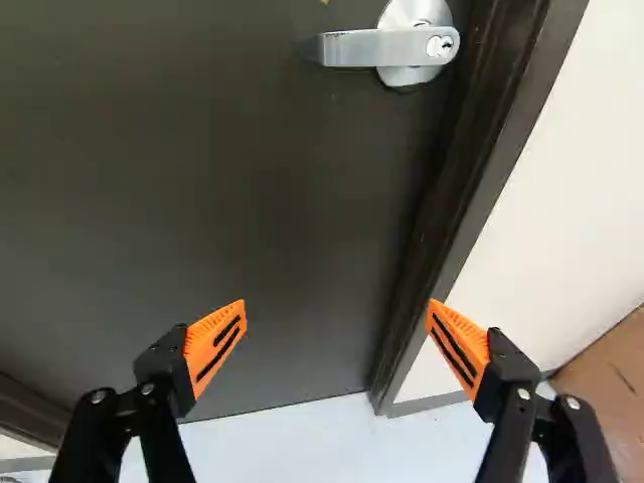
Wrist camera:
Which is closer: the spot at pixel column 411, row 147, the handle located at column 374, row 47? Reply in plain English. Going with the handle located at column 374, row 47.
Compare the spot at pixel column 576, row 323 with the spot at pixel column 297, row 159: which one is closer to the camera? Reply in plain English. I'd say the spot at pixel column 297, row 159.
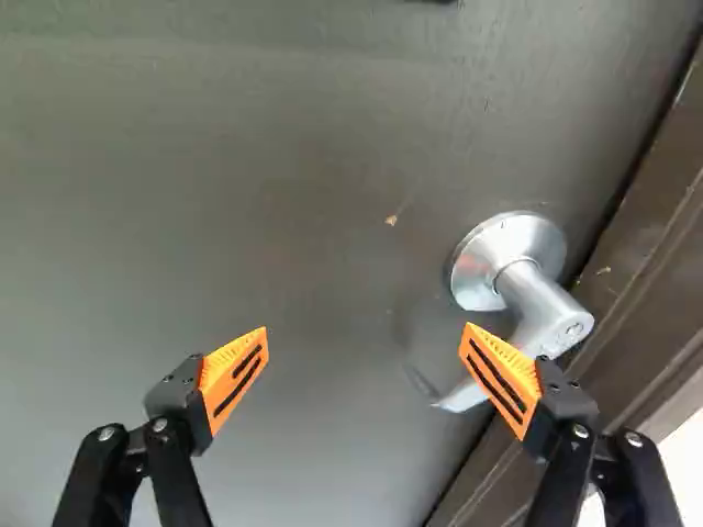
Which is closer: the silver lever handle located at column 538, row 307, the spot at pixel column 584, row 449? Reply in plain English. Going with the spot at pixel column 584, row 449.
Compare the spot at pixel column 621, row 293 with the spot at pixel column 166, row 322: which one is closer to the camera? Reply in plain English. I'd say the spot at pixel column 621, row 293.
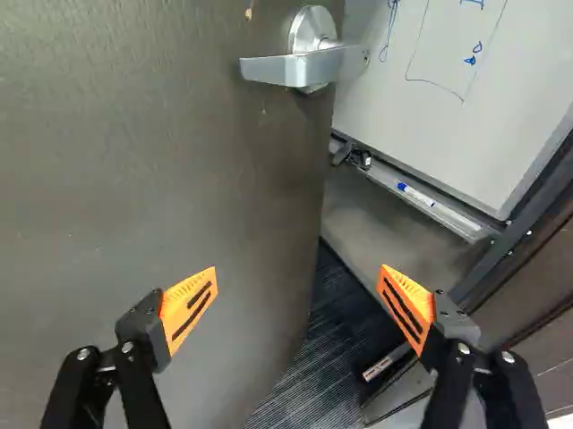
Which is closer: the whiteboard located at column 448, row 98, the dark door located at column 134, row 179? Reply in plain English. Going with the dark door.
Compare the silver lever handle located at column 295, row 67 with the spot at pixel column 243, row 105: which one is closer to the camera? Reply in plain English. I'd say the silver lever handle located at column 295, row 67.
